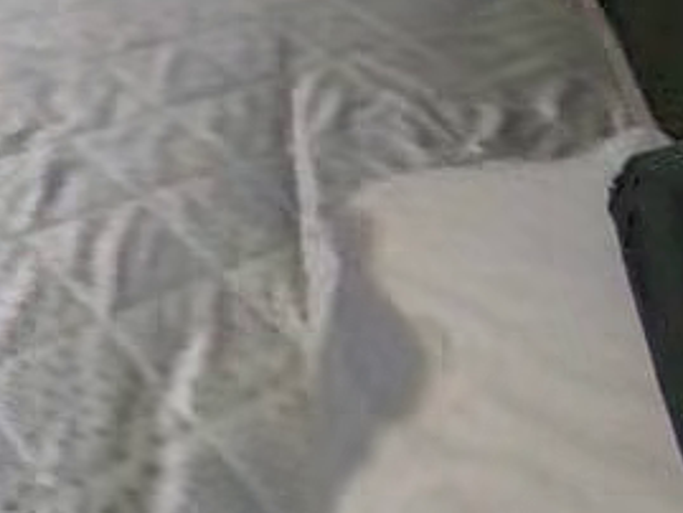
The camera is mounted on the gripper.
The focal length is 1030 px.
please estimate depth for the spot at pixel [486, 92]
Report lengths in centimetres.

95.2 cm

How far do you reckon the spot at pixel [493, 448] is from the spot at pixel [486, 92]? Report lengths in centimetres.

56.9 cm

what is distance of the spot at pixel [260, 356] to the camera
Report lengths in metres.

0.660 m

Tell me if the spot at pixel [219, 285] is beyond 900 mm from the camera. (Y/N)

N

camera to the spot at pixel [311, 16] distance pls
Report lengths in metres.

1.019 m

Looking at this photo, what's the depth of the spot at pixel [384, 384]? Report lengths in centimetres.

49.1 cm

